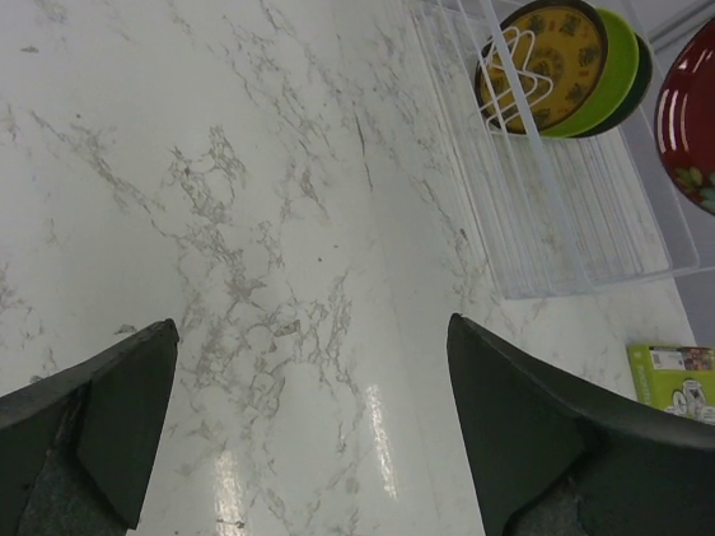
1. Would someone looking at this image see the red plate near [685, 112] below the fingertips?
no
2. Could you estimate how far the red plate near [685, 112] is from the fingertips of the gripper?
346 millimeters
